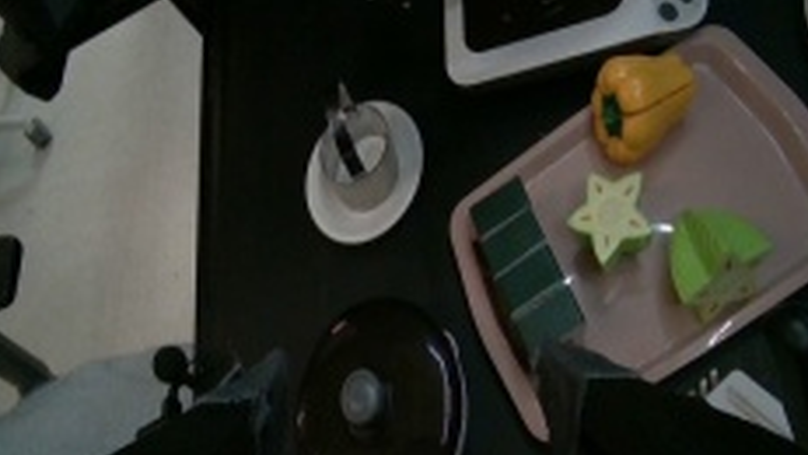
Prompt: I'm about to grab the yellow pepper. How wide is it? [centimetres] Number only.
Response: 6.2

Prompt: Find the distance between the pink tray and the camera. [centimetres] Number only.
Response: 36.9

